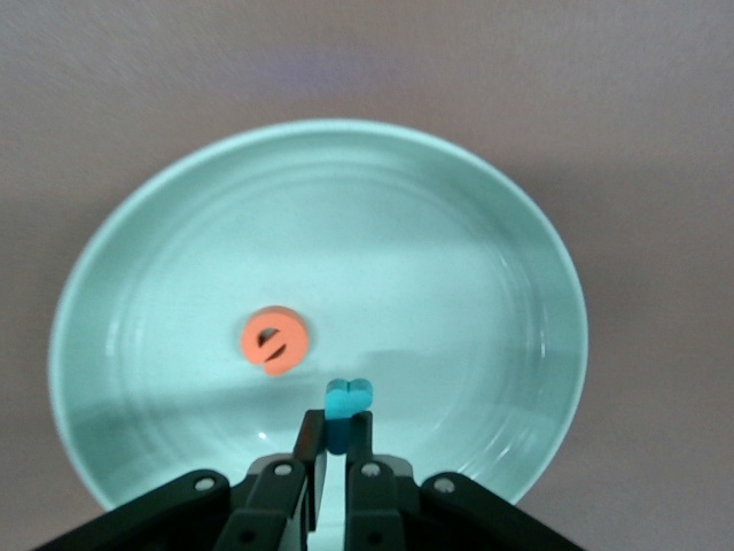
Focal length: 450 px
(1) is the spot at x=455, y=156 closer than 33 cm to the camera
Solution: yep
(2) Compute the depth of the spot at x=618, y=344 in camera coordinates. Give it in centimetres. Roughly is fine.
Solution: 21 cm, roughly.
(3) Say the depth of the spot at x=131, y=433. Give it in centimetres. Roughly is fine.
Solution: Around 17 cm.
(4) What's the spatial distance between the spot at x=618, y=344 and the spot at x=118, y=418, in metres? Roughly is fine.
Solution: Roughly 0.22 m in a straight line.
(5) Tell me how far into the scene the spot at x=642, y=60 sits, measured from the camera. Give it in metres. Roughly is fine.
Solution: It's 0.17 m away.
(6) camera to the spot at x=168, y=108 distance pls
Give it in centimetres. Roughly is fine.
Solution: About 15 cm.
